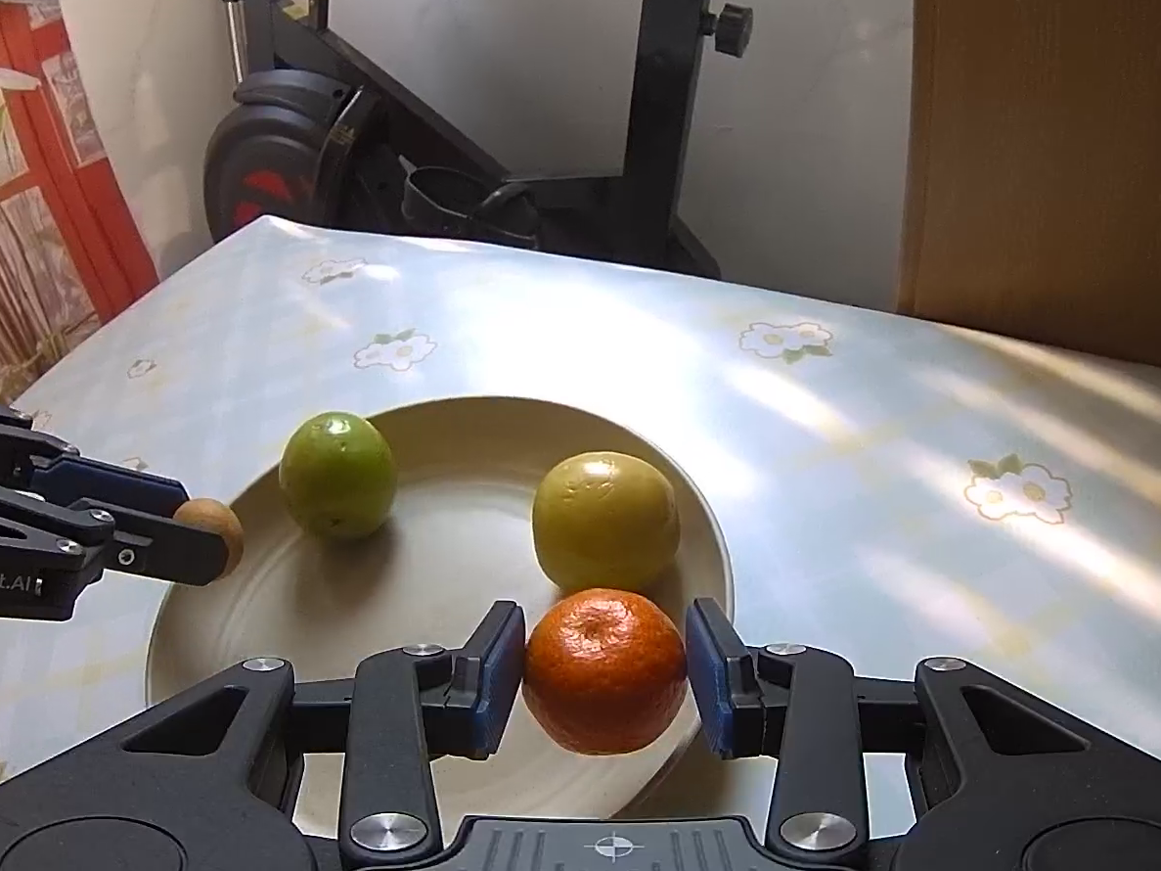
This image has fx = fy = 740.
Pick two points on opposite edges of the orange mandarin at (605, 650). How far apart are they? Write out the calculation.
True span ≈ 3.2 cm
Opposite edges: (605, 587), (605, 756)
Span in pixels = 756 − 587 = 169 px
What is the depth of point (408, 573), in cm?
27.1
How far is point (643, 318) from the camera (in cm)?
40.1
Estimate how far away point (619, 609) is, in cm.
13.3
